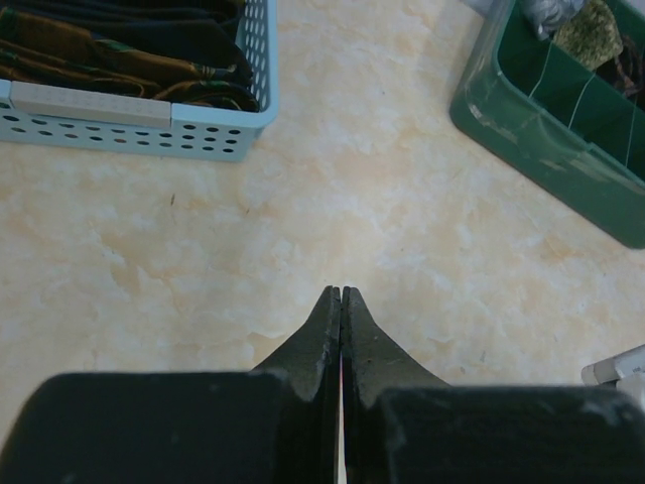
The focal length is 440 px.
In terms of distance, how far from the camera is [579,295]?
0.437 meters

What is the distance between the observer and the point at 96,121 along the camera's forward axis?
0.905 feet

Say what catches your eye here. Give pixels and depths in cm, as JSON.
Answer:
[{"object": "basket", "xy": [90, 115], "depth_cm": 25.0}]

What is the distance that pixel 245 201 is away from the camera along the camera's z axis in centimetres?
34.7

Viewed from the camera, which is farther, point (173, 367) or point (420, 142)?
point (420, 142)

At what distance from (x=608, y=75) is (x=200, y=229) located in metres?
0.446

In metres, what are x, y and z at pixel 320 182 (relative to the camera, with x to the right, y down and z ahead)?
(-0.001, -0.051, 0.374)

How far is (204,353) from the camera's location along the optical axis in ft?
1.000

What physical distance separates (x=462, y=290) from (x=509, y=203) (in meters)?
0.119

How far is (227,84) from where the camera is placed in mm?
300

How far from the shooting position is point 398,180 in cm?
40.2

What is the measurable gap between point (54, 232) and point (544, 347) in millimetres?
418

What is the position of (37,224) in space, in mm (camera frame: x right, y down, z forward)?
(-188, -12, 294)

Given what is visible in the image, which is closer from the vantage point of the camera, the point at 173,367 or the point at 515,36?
the point at 173,367

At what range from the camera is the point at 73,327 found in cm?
28.4

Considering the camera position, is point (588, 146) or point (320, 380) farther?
point (588, 146)

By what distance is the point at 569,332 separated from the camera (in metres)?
0.419

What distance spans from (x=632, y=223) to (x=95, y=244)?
1.647 feet
